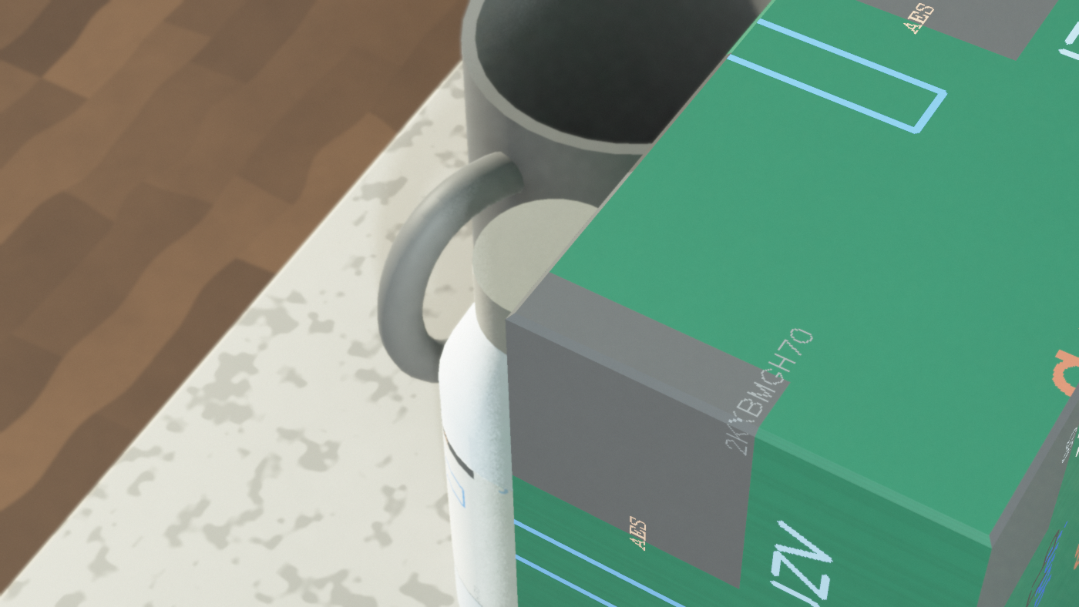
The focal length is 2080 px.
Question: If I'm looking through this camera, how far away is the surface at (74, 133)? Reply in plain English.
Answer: The camera's distance to the surface at (74, 133) comes out to 1872 mm.

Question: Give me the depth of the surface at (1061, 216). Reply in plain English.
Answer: The estimated depth of the surface at (1061, 216) from the camera is 240 mm.

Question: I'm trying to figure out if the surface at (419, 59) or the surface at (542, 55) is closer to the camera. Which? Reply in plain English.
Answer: When the surface at (419, 59) and the surface at (542, 55) are compared by distance to the camera, the closer is the surface at (542, 55).

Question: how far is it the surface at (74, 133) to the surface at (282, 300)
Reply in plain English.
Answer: The straight-line distance between the surface at (74, 133) and the surface at (282, 300) is 1409 mm.

